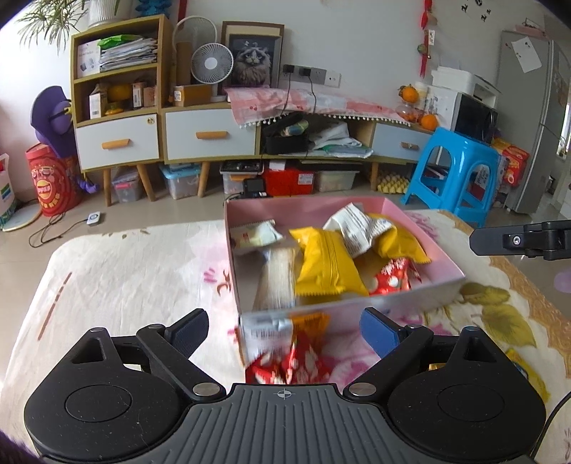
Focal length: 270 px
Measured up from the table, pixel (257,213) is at 2.7 centimetres.
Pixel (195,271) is 0.0 centimetres above the table.
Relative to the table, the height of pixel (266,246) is 2.6 centimetres.
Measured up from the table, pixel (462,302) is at 0.0 centimetres.
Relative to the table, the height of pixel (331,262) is 4.7 centimetres.
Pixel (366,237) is 3.9 centimetres above the table.
